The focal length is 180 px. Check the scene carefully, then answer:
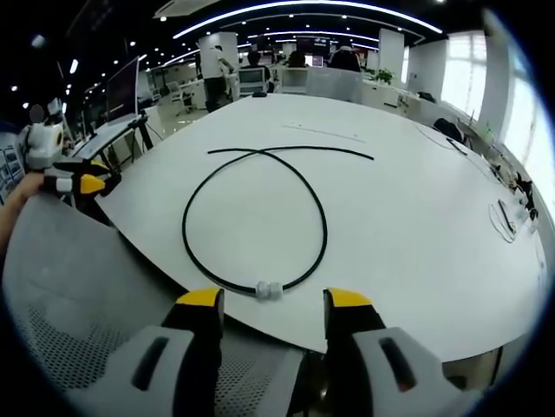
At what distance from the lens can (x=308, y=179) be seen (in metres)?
0.376

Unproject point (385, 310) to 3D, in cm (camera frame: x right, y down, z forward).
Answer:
(14.4, 13.3, 18.7)

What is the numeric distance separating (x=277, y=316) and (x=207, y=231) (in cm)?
17.7

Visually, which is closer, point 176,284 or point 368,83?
point 176,284

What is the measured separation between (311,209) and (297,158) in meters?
0.175

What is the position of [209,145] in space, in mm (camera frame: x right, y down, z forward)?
(-214, -204, 519)

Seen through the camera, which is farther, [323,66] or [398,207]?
[323,66]

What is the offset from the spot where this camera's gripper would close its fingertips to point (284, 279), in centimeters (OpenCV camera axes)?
(0.4, 3.0, 10.7)

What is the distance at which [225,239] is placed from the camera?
28.0cm

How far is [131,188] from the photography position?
39.4 cm

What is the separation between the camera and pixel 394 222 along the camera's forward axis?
0.287m

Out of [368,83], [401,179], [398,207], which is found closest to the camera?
[398,207]

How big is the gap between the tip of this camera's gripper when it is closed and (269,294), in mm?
104

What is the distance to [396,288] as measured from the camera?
0.674 ft

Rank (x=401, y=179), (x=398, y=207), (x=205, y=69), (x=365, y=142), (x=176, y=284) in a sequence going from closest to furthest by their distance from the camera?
(x=176, y=284) → (x=398, y=207) → (x=401, y=179) → (x=365, y=142) → (x=205, y=69)

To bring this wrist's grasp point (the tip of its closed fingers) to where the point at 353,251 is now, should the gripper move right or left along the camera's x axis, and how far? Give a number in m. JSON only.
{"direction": "right", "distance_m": 0.110}

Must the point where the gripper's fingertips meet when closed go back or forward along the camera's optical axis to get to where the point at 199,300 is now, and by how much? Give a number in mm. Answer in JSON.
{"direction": "back", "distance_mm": 37}

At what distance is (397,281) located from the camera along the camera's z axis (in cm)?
21.3

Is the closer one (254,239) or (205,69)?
(254,239)

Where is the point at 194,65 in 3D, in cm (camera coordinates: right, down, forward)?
(-250.2, -436.6, 378.4)

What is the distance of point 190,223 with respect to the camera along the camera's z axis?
0.303m

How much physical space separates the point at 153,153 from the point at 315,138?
1.879 feet

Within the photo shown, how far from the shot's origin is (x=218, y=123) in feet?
2.174

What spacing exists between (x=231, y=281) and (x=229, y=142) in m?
0.432

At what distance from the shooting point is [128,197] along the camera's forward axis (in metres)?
0.369

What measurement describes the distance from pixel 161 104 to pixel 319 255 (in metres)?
5.734

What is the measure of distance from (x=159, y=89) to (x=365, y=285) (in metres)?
6.341
